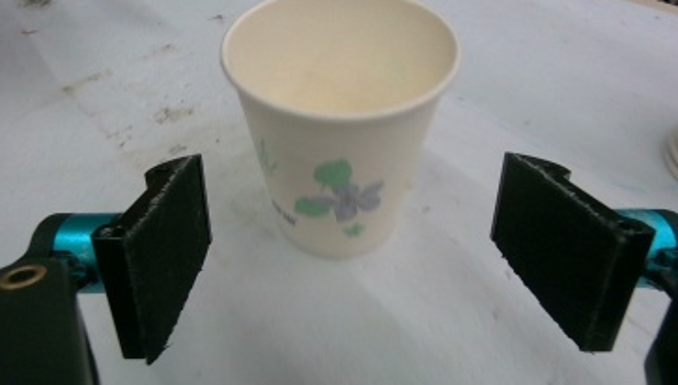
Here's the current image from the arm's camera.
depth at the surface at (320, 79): 15.4 cm.
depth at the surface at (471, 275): 16.1 cm.
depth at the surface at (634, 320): 15.0 cm.
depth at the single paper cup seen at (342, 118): 9.9 cm.
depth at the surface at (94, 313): 14.2 cm.
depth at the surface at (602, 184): 19.5 cm.
